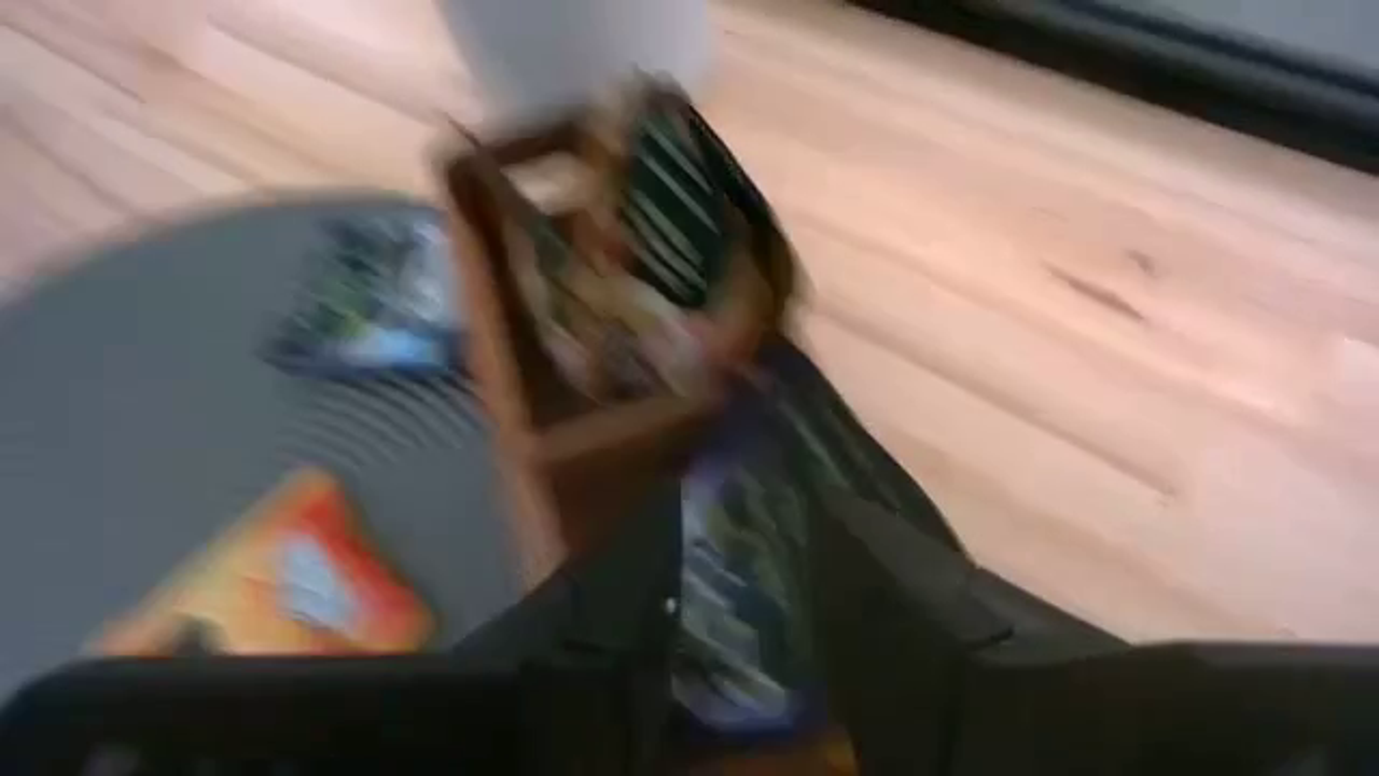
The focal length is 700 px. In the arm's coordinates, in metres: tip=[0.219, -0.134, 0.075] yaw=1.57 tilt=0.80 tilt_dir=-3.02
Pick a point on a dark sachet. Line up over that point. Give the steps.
Dark sachet: pixel (742, 583)
Spot straight below the gripper: (755, 542)
Gap right in the image ≈ -0.003 m
Gap up in the image ≈ -0.007 m
Image right, in the arm's axes = (cos(yaw), sin(yaw)) = (cos(1.57), sin(1.57)) = (0.001, 1.000)
Image up, in the arm's axes = (-sin(yaw), cos(yaw)) = (-1.000, 0.001)
Move = gap right * image right + gap up * image up = -0.003 * (0.001, 1.000) + (-0.007) * (-1.000, 0.001) = (0.007, -0.003) m
Goal = tip + move = (0.219, -0.134) + (0.007, -0.003) = (0.226, -0.137) m
Length of the move = sqrt(0.007^2 + (-0.003)^2) = 0.008 m
Lined up to begin with (within 0.02 m)? 0.008 < 0.02, so yes
